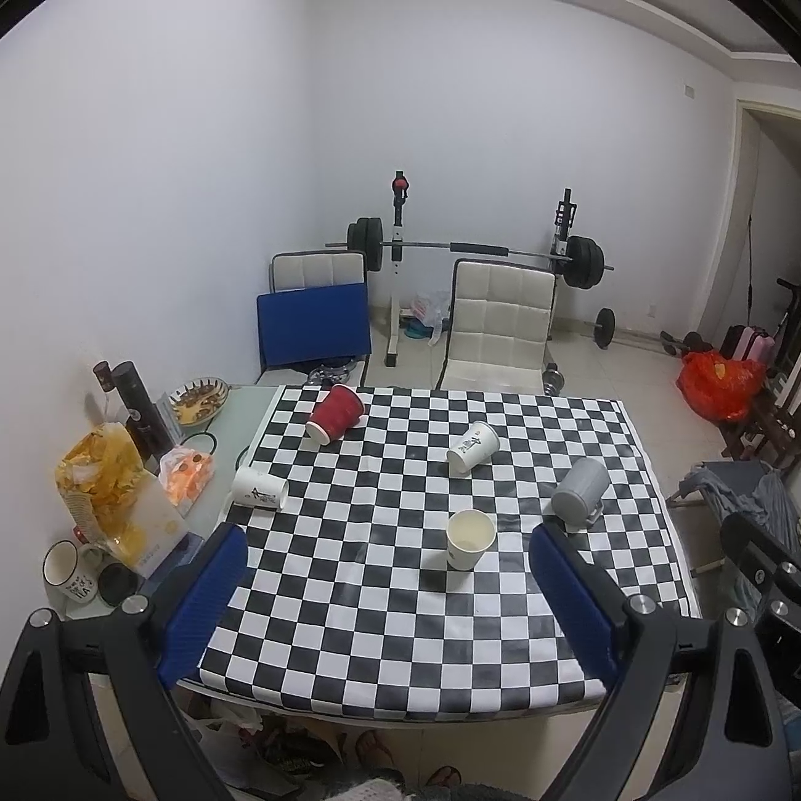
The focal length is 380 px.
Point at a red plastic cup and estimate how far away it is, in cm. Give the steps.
Pixel: (336, 413)
Edges: (313, 438), (355, 394)
Span in pixels = √((355 - 313)² + (438 - 394)²) = 61 px
Real span ≈ 12.4 cm
Distance from the camera = focal length × real span / span in pixels = 380 × 12.4 / 61 = 77.2 cm
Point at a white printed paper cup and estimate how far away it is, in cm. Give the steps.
Pixel: (473, 447)
Edges: (449, 475), (492, 429)
Span in pixels = √((492 - 449)² + (475 - 429)²) = 63 px
Real span ≈ 11.8 cm
Distance from the camera = focal length × real span / span in pixels = 380 × 11.8 / 63 = 71.2 cm
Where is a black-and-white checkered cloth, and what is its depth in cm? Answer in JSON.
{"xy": [385, 615], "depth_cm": 50.9}
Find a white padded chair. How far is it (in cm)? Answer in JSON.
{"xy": [499, 327], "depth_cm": 140.9}
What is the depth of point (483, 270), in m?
1.293
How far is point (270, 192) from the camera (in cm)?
134.3
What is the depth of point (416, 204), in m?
2.084
